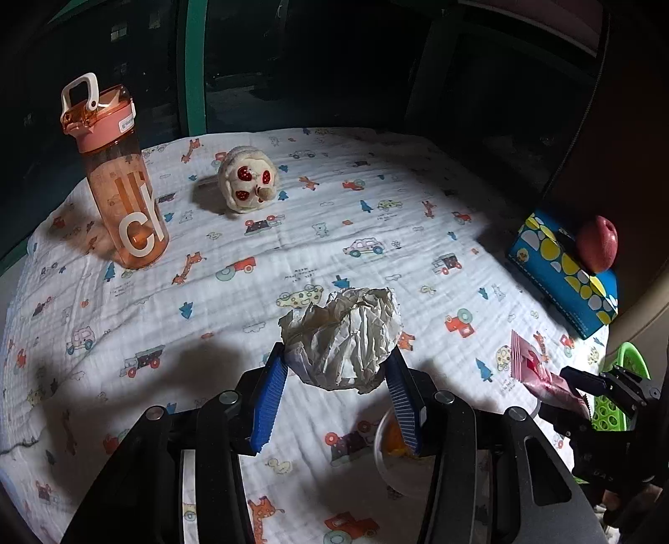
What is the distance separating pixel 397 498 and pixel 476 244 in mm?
371

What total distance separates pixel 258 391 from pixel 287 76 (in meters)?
0.560

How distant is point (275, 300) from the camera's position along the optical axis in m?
0.256

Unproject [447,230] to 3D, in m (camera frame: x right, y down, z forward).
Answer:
(0.182, -0.086, 0.377)

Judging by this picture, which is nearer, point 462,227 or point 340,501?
point 340,501

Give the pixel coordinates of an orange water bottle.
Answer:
(121,184)

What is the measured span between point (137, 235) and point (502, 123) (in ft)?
2.600

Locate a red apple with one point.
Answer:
(598, 247)

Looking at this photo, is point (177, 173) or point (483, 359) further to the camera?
point (177, 173)

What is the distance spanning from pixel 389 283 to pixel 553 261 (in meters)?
0.271

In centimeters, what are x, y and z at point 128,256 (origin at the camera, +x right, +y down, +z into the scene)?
(-24.5, -3.3, 23.4)

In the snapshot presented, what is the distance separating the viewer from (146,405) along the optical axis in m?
0.166

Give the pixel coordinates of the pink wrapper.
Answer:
(540, 373)

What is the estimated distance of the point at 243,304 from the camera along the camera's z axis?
0.248 metres

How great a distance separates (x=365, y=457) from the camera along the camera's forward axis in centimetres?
17.5

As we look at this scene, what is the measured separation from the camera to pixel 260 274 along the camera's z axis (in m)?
0.269

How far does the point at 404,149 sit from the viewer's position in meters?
0.555

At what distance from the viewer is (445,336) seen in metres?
0.257

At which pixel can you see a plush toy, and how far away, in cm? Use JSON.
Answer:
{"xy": [247, 180], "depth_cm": 28.8}

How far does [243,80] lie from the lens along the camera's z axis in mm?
352

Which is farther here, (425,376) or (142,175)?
(142,175)

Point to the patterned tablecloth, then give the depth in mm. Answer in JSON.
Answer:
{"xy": [234, 293], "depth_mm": 253}

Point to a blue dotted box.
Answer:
(560,272)
